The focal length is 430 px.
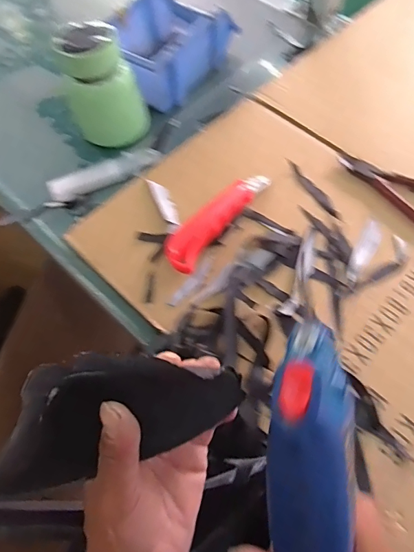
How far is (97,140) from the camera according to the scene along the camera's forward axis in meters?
0.547

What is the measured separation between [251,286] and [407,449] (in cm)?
19.2

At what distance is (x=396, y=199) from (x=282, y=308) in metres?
0.188

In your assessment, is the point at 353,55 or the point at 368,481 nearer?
the point at 368,481

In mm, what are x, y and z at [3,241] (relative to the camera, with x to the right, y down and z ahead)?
(-417, -72, 923)

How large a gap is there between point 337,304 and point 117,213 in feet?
0.831

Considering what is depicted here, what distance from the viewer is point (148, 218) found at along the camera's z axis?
1.526 ft

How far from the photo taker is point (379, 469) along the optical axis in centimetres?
33.5

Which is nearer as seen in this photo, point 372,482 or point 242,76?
point 372,482

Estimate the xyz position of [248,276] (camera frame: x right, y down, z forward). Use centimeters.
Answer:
(4.2, 0.0, 41.5)

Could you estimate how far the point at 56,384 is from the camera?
21.9cm

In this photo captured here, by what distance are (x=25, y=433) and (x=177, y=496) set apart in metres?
0.095

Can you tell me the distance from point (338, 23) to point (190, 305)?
0.486 meters

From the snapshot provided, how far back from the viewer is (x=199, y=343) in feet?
1.312

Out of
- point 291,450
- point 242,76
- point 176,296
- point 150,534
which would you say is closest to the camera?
point 291,450

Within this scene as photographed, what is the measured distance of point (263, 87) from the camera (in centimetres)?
56.9

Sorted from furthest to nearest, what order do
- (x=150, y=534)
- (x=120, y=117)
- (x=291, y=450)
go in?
1. (x=120, y=117)
2. (x=150, y=534)
3. (x=291, y=450)

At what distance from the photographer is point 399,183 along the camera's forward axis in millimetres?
460

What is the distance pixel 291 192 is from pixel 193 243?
0.134 meters

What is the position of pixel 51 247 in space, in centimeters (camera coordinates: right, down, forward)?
(-17.3, -3.2, 50.0)

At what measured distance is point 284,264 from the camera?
1.403 ft

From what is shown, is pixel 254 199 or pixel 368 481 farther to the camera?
pixel 254 199

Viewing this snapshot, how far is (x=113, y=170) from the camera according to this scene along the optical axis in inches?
20.31
